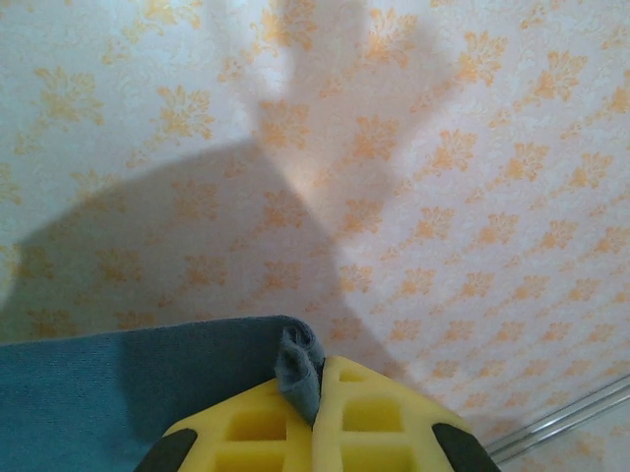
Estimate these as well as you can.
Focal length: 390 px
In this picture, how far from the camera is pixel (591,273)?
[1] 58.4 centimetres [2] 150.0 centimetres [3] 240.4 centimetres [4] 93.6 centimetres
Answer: [1]
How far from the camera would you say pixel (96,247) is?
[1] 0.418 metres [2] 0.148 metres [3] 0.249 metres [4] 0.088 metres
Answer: [1]
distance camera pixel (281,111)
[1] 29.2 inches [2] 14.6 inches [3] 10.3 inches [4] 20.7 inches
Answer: [2]
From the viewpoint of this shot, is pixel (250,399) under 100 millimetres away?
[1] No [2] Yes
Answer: [2]
